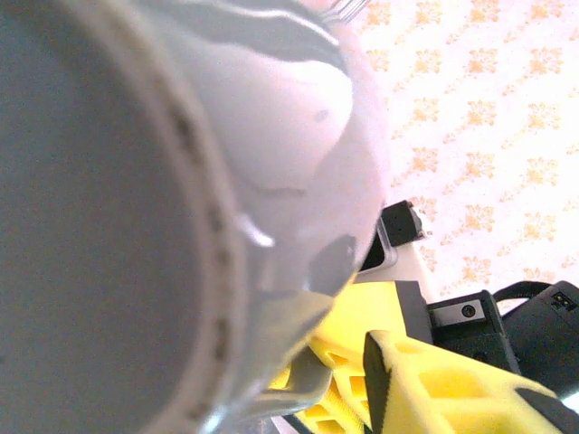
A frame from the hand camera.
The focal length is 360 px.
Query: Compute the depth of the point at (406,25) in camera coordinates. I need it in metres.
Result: Approximately 0.693 metres
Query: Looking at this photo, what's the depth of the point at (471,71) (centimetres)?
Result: Approximately 64.8 centimetres
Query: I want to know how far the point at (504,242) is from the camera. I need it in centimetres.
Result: Approximately 62.2 centimetres
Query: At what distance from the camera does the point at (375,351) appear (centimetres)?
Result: Approximately 8.2 centimetres
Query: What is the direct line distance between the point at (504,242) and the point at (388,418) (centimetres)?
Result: Approximately 65.8 centimetres
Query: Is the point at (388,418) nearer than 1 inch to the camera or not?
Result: No
